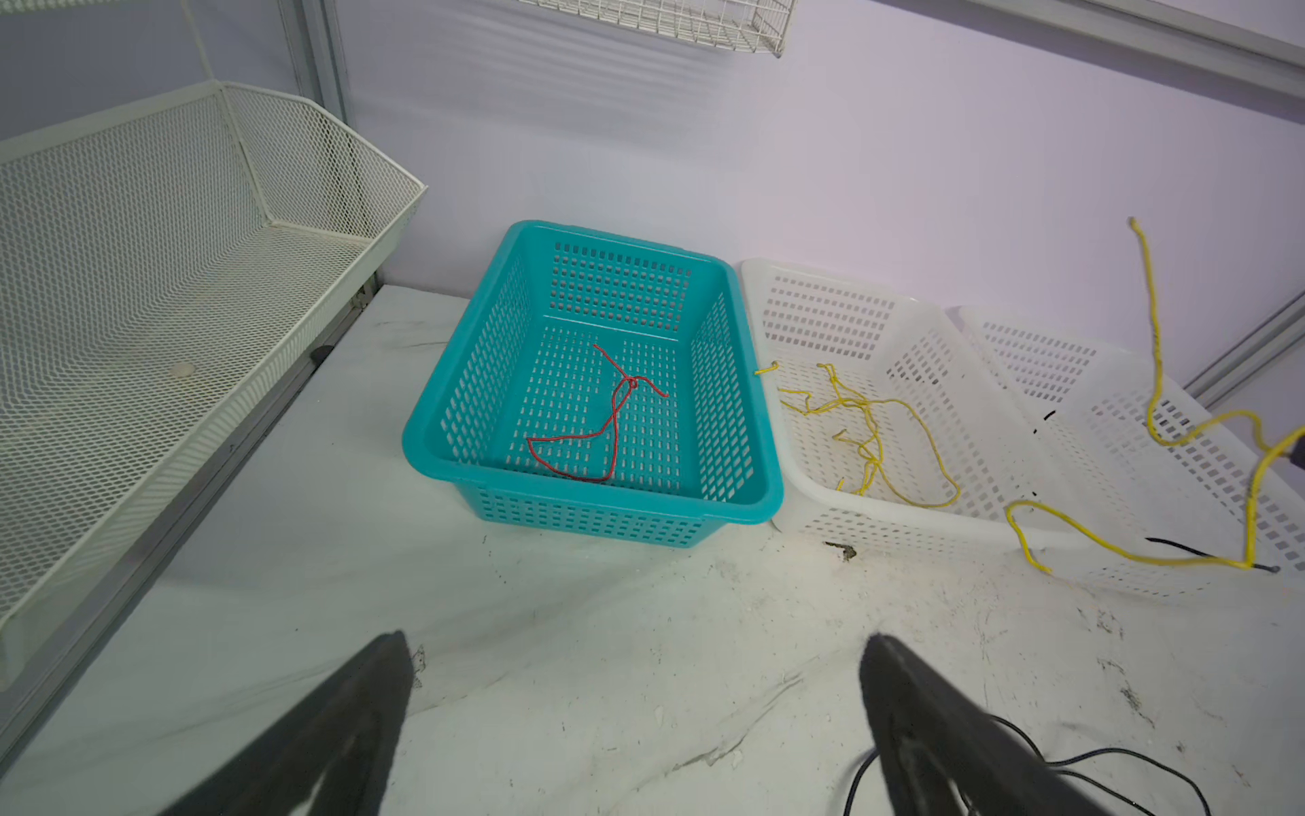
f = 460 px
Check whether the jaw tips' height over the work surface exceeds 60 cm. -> nope
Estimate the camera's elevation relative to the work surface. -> 35.0 cm
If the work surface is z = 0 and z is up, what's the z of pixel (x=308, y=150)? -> 19.7 cm
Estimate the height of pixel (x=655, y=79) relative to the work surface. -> 25.4 cm
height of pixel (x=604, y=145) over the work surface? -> 18.7 cm
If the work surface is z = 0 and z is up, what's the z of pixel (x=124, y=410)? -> 12.7 cm
